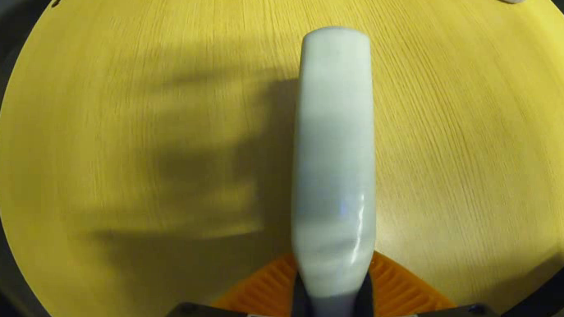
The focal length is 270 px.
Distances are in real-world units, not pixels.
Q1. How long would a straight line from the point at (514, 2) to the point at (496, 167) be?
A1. Around 313 millimeters, point to point.

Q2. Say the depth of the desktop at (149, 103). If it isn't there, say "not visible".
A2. The camera is 192 millimeters from the desktop at (149, 103).

